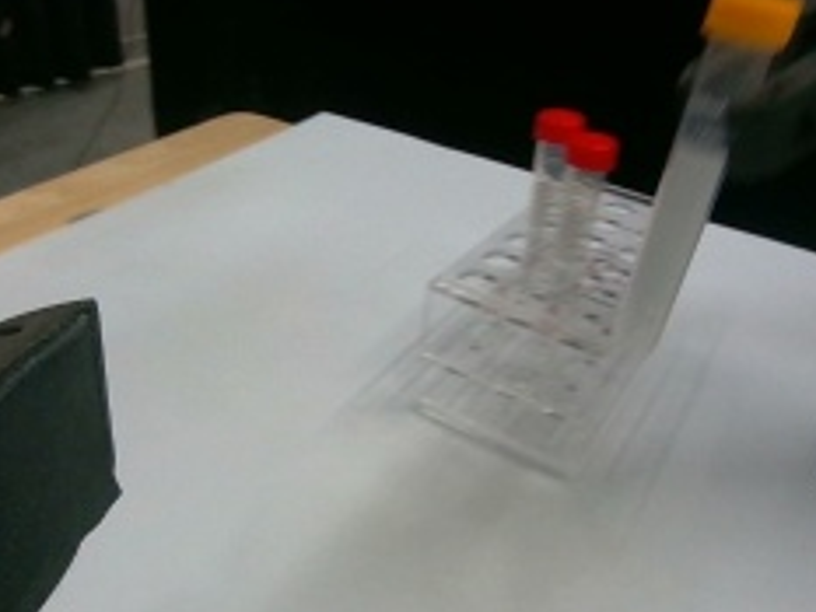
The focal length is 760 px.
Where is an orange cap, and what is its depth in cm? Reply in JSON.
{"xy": [751, 15], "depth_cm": 18.8}
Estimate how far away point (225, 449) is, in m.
0.329
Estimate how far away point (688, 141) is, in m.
0.213
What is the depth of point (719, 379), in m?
0.405
